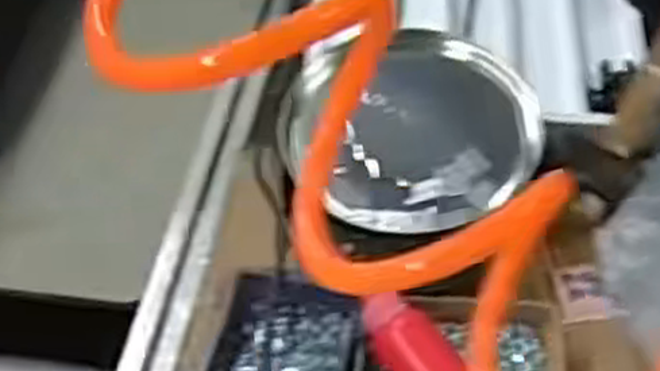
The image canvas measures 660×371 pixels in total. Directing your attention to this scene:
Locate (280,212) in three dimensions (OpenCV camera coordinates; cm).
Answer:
(-3.5, 1.9, 76.2)

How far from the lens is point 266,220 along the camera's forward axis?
0.769m

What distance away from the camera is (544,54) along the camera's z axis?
3.097 ft

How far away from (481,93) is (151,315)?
0.300 metres

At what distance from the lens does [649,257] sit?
2.321 feet

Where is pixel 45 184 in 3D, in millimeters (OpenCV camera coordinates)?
(-235, -1, 895)

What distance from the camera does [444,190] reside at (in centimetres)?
77.4

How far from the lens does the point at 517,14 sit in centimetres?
98.4

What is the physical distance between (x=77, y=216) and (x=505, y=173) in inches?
14.06

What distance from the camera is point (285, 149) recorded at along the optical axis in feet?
2.600

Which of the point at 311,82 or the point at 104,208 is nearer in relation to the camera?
the point at 311,82

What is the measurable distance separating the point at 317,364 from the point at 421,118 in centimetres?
20.1

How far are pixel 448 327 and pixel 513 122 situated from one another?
0.547 feet

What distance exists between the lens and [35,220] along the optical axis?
0.875 metres

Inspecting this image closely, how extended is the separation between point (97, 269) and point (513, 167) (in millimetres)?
347

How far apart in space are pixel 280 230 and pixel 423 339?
140mm

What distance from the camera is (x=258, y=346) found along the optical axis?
2.393ft

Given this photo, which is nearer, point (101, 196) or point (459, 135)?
point (459, 135)

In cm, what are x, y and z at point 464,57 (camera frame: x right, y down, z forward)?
(10.3, -9.7, 80.4)

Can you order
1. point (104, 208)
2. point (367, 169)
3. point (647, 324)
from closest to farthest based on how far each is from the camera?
point (647, 324)
point (367, 169)
point (104, 208)

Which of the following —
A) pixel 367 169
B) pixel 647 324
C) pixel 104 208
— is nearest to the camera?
pixel 647 324

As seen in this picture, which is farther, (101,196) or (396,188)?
(101,196)

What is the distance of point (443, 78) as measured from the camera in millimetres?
803
